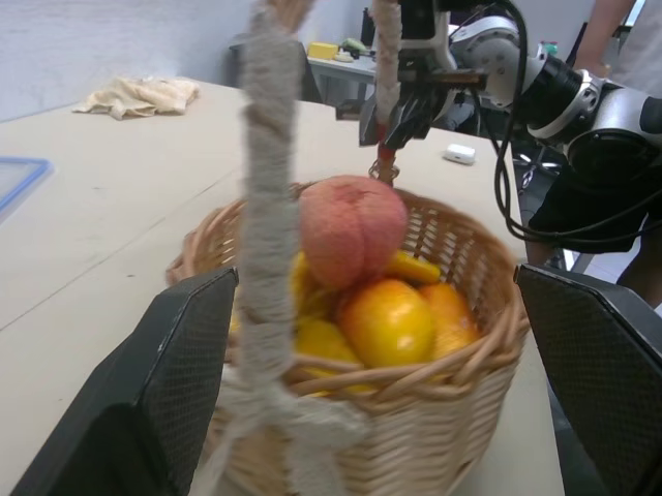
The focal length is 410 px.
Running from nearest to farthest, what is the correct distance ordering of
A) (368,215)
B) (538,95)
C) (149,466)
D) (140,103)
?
(149,466) < (368,215) < (538,95) < (140,103)

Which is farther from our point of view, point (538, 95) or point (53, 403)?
point (538, 95)

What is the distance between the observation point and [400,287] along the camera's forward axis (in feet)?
0.813

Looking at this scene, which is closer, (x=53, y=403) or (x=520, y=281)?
(x=520, y=281)

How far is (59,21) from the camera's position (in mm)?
736

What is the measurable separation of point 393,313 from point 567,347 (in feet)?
0.496

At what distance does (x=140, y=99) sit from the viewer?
2.530 ft

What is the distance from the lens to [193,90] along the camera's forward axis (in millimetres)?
837

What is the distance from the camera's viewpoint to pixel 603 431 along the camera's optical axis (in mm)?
68

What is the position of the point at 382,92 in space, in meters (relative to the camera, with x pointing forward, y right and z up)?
(0.269, 0.037, 0.105)

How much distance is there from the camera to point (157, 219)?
0.445 m

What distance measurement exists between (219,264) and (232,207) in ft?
0.130

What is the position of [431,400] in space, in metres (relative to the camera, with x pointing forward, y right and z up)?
(0.144, 0.038, -0.053)

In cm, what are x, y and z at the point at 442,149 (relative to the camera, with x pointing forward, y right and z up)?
(73.8, 21.1, 18.4)

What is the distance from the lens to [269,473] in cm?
16.3

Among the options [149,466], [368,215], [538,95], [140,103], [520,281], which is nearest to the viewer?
[149,466]

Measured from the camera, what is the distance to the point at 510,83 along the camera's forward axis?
339 mm

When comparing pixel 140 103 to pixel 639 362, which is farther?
pixel 140 103

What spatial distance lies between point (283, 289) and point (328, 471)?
0.082 meters

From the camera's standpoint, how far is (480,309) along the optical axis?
0.260 metres

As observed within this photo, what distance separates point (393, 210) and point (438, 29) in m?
0.139

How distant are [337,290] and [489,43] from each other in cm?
24.2
